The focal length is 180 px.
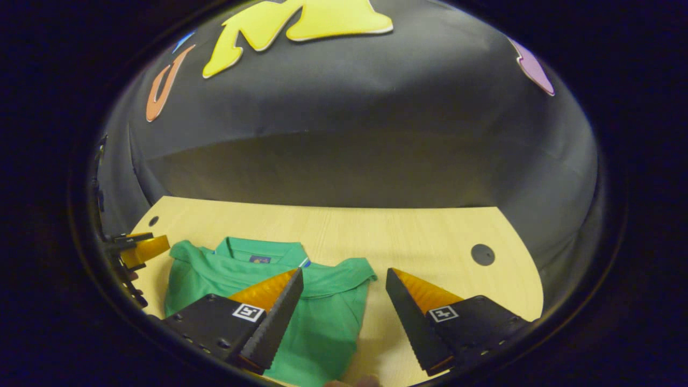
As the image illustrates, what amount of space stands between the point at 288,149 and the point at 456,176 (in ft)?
0.92

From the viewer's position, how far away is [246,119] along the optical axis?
205mm

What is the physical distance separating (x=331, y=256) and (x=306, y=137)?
19.9cm

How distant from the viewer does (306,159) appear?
253mm

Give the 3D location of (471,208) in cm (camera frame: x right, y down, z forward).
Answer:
(29.0, 2.6, 31.5)

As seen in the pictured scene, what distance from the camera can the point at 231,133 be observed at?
0.723 ft

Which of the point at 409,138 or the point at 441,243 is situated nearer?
the point at 409,138

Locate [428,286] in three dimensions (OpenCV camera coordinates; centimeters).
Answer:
(6.1, 7.4, 9.9)

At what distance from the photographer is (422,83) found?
0.15 metres

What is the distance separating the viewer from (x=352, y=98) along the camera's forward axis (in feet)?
0.58

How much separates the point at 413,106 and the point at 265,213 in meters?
0.34

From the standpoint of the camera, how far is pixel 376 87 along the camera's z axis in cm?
16.3

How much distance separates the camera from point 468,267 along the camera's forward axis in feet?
0.64

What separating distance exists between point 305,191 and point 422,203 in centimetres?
22.9

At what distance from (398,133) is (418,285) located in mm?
201

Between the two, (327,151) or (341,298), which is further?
(327,151)

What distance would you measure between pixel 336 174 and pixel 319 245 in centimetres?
13.2

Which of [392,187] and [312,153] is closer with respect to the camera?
[312,153]

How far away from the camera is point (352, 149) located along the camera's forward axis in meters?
0.23

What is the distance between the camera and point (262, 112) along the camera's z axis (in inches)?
7.77

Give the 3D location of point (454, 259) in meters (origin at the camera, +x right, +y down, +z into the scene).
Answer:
(0.176, 0.112, 0.215)
